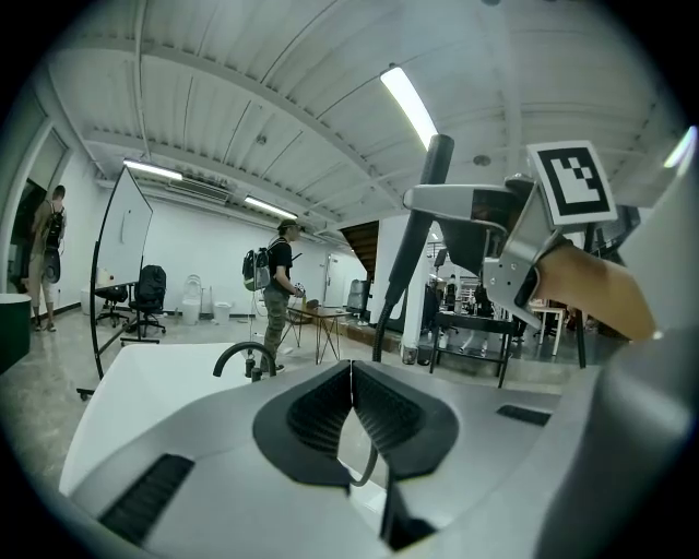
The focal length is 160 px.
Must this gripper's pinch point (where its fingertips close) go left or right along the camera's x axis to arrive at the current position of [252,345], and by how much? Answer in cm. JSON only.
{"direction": "left", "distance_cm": 31.7}

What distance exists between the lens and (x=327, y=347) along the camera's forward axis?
2.76 meters

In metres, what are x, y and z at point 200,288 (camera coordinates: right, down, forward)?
(-3.400, 0.227, 2.993)

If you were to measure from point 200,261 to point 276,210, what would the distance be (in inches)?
89.92

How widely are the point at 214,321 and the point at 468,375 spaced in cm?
489.4

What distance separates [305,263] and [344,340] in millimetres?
2864

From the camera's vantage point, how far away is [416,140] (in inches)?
64.54

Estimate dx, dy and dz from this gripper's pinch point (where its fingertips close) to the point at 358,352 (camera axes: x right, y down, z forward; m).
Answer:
(0.144, 1.259, 2.694)

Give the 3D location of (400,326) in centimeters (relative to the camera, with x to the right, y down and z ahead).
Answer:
(99.8, 96.6, 315.5)

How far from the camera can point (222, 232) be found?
11.530 feet

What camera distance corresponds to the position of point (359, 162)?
2075mm

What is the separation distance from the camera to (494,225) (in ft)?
0.37

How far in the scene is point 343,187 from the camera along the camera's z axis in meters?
2.93

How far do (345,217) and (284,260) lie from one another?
3126 millimetres

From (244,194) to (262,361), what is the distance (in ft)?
11.79

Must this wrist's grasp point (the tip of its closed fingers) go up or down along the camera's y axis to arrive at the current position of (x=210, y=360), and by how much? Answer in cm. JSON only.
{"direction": "down", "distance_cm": 43.3}

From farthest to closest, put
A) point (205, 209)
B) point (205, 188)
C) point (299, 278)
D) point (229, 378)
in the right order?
point (299, 278) > point (205, 209) > point (205, 188) > point (229, 378)

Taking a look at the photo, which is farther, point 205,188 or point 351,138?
point 205,188

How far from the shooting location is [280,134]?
1.70 metres

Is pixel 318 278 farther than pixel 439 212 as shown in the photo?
Yes

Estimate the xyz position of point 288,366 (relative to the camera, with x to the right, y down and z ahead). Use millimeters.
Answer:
(-822, 1176, 1990)

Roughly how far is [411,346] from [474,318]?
3.439ft

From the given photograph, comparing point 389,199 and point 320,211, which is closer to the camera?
point 389,199

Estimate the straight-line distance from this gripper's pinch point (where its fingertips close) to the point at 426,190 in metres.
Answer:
0.16

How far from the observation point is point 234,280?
378.9 centimetres

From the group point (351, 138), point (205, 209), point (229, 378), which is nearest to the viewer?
point (229, 378)

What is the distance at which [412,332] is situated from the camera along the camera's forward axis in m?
2.59
